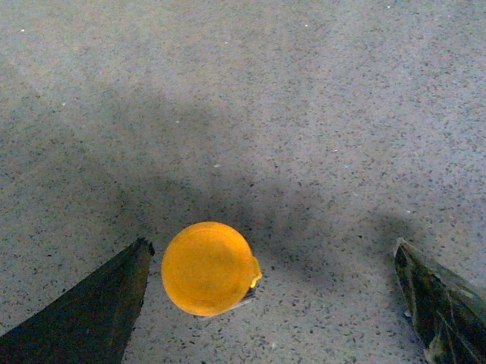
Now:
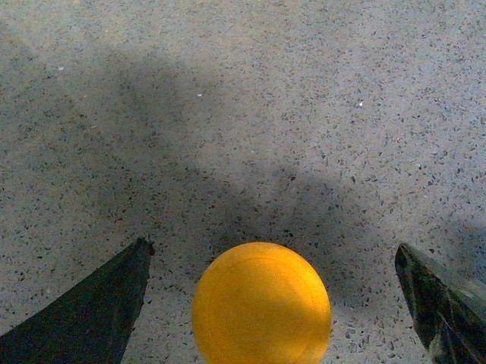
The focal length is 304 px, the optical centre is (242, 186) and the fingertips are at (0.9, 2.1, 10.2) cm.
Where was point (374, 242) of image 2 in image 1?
[315, 232]
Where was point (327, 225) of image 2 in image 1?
[279, 220]
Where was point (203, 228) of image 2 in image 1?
[181, 227]
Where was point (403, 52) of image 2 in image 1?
[341, 82]
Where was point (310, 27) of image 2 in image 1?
[267, 64]
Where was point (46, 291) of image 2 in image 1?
[55, 281]
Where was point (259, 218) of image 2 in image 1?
[225, 217]
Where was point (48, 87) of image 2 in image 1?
[53, 119]
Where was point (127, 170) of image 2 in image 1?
[119, 184]
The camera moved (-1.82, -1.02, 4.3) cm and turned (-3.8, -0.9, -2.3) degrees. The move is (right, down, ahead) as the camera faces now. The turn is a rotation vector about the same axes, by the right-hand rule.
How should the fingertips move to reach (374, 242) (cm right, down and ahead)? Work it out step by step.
Same point in image 1: (315, 232)
Lens distortion: small
Corrected for the turn = (315, 232) rotated by (3.8, 0.9, 2.3) degrees = (318, 215)
Disparity in x = 318 - 374 = -56 px
Pixels from centre = 318 - 242 = 76 px
Depth = (focal length * move right - pixels from centre * move ahead) / disparity = (304 * (-1.82) - 76 * 4.3) / (-56) = (-553.28 - 326.8) / (-56) = -880.08 / (-56) = 15.7 cm
Right of the camera = (x - centre x) * depth / focal length = (374 - 242) * 15.7 / 304 = 6.8 cm
Down from the camera = (y - centre y) * depth / focal length = (242 - 186) * 15.7 / 304 = 2.9 cm
Offset = (right, down, depth) - fingertips = (6.8, 2.9, 15.7) - (0.9, 2.1, 10.2) = (5.9, 0.8, 5.5) cm
Is that point where the fingertips would close? no
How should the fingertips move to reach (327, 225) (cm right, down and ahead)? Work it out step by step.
Same point in image 1: (279, 220)
Lens distortion: small
Corrected for the turn = (279, 220) rotated by (3.8, 0.9, 2.3) degrees = (283, 201)
Disparity in x = 283 - 327 = -44 px
Pixels from centre = 283 - 242 = 41 px
Depth = (focal length * move right - pixels from centre * move ahead) / disparity = (304 * (-1.82) - 41 * 4.3) / (-44) = (-553.28 - 176.3) / (-44) = -729.58 / (-44) = 16.6 cm
Right of the camera = (x - centre x) * depth / focal length = (327 - 242) * 16.6 / 304 = 4.6 cm
Down from the camera = (y - centre y) * depth / focal length = (225 - 186) * 16.6 / 304 = 2.1 cm
Offset = (right, down, depth) - fingertips = (4.6, 2.1, 16.6) - (0.9, 2.1, 10.2) = (3.7, 0.0, 6.4) cm
Is that point where the fingertips would close? no
